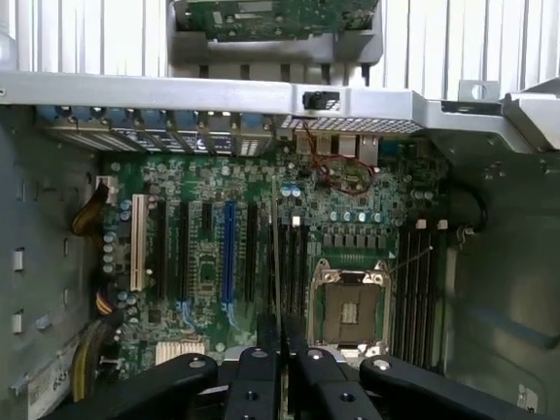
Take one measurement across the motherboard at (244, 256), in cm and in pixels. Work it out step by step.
True span ≈ 27.7 cm
Endpoints: (101, 267), (398, 246)
Span in pixels = sqrt((398 - 101)^2 + (267 - 246)^2) = 298 px
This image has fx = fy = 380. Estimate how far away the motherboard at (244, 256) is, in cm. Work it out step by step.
Depth = focal length * true span / span in pixels = 380 * 27.7 / 298 = 35.3 cm
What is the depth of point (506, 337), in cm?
28.4
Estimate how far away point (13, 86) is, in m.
0.196
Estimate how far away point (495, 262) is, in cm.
30.1
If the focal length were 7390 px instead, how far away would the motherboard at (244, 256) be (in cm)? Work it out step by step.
Depth = focal length * true span / span in pixels = 7390 * 27.7 / 298 = 686.9 cm
